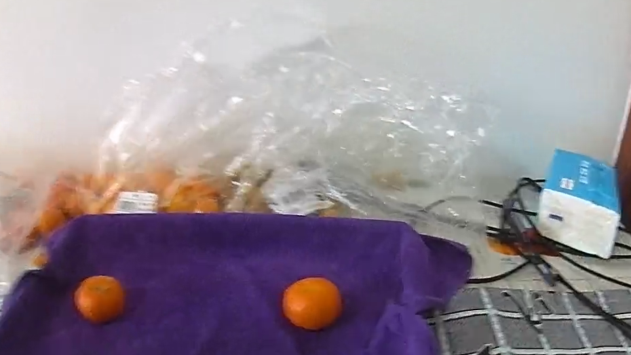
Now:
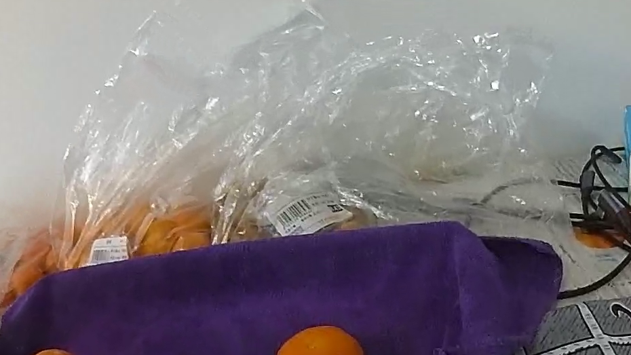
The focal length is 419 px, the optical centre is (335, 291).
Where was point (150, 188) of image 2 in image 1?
[175, 157]
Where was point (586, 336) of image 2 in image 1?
[481, 307]
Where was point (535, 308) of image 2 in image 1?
[451, 285]
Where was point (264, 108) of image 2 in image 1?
[276, 111]
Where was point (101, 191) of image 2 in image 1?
[130, 152]
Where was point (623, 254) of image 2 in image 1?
[521, 261]
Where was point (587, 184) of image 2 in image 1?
[507, 206]
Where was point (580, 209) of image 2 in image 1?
[497, 224]
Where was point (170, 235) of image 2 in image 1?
[190, 198]
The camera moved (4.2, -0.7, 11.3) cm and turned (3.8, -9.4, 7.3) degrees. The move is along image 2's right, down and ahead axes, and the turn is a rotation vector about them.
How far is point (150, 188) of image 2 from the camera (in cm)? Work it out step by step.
Match in image 1: (175, 157)
Lens distortion: too large to triangulate
Depth ≈ 33.8 cm
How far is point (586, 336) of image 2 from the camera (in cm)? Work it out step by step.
Match in image 1: (481, 307)
Lens distortion: too large to triangulate
Depth ≈ 18.0 cm
